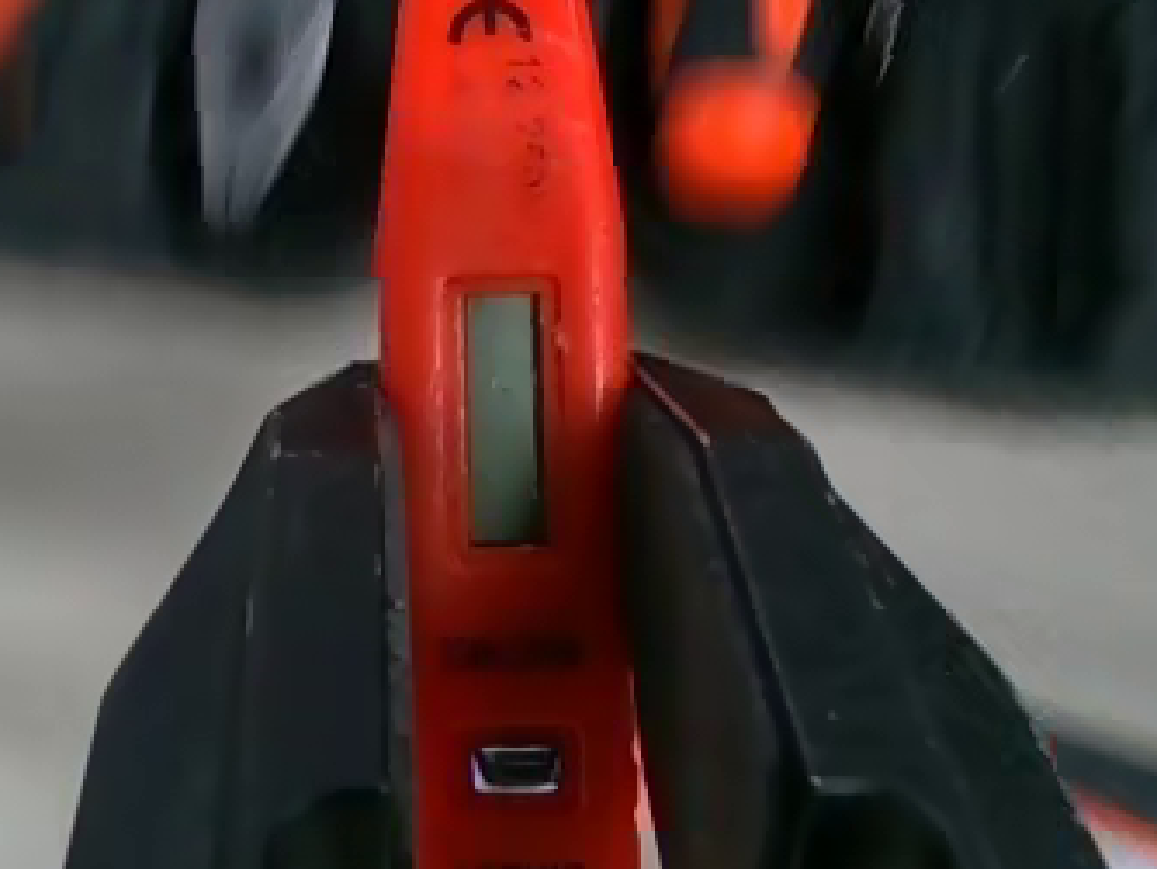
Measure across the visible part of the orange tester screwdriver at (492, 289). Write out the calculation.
True size ≈ 1.6 cm
Opposite edges: (383, 293), (625, 286)
Size in pixels = sqrt((625 - 383)^2 + (293 - 286)^2) = 242 px
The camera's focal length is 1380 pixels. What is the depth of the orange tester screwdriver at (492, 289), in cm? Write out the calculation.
Depth = focal length * true size / size in pixels = 1380 * 1.6 / 242 = 9.1 cm
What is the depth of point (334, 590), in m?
0.069
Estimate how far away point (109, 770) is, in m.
0.062
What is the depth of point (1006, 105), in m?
0.184
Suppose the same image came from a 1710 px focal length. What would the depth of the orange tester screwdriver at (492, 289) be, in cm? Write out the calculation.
Depth = focal length * true size / size in pixels = 1710 * 1.6 / 242 = 11.3 cm
